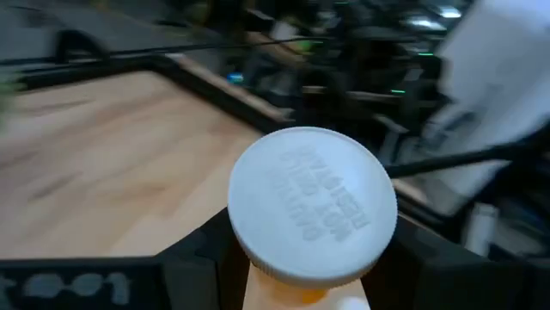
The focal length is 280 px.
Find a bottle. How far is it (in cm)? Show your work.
Position in the image: (311, 205)
Edge pixels: (228, 206), (397, 206)
Apparent size = 397 - 228 = 169 px
True size ≈ 4.4 cm
Depth = focal length × true size / apparent size = 280 × 4.4 / 169 = 7.3 cm
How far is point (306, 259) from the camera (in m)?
0.065
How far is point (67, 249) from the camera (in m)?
0.229
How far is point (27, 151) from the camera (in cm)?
28.8
